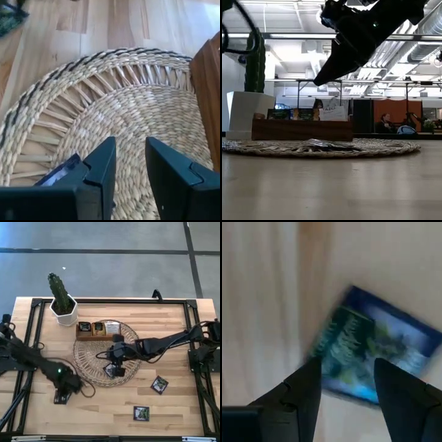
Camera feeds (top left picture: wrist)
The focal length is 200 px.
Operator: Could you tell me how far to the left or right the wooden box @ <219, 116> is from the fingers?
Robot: 0.11 m to the right or so.
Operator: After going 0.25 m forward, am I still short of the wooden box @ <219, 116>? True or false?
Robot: False
